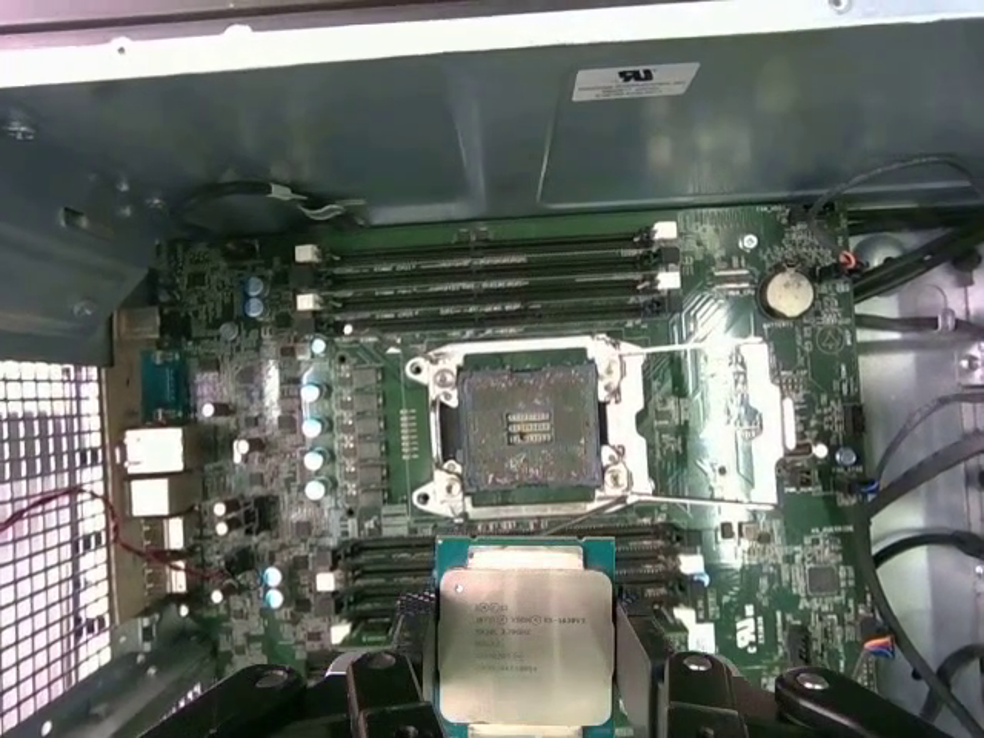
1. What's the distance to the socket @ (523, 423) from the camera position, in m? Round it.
0.26 m
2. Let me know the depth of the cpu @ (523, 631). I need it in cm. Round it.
15 cm
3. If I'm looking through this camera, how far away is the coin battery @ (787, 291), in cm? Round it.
26 cm
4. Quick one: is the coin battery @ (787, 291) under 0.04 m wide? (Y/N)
Y
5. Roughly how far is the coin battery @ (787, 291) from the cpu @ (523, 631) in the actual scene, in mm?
186 mm
